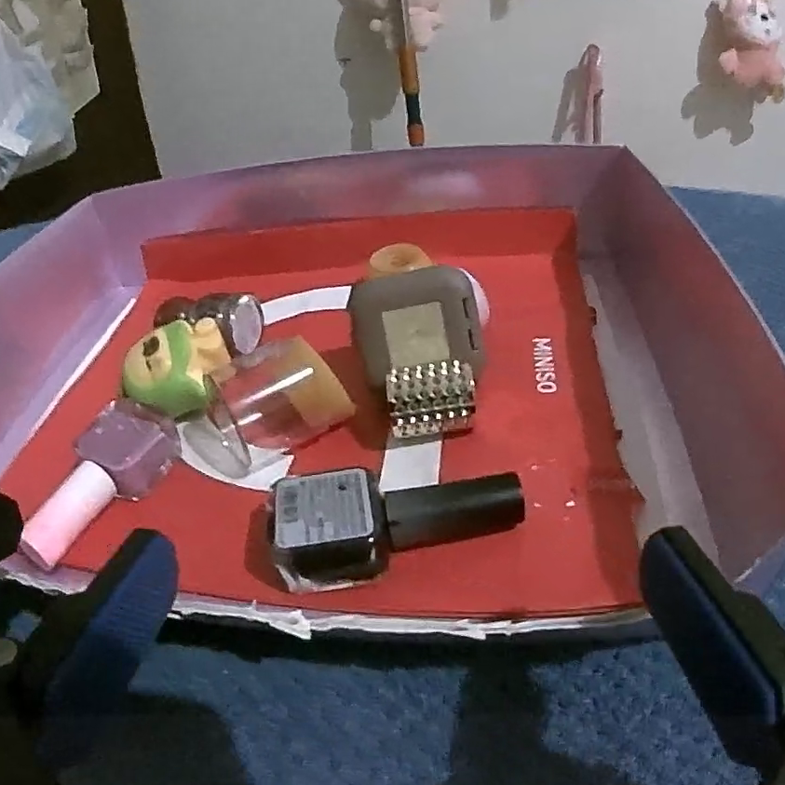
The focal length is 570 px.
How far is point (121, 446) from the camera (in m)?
0.193
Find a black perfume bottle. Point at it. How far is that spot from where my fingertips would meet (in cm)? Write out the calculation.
Where the fingertips would meet: at (411, 527), depth: about 12.9 cm
Black perfume bottle: at (335, 533), depth: about 15.4 cm
Forward = object depth - fingertip depth = 15.4 - 12.9 = 2.5 cm
Right of the fingertips: about -2.1 cm
Down from the fingertips: about 0.9 cm
Straight-line distance = sqrt(forward^2 + right^2 + down^2) = sqrt(2.5^2 + (-2.1)^2 + 0.9^2) = 3.4 cm
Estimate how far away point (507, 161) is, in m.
0.273
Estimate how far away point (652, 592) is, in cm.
10.1
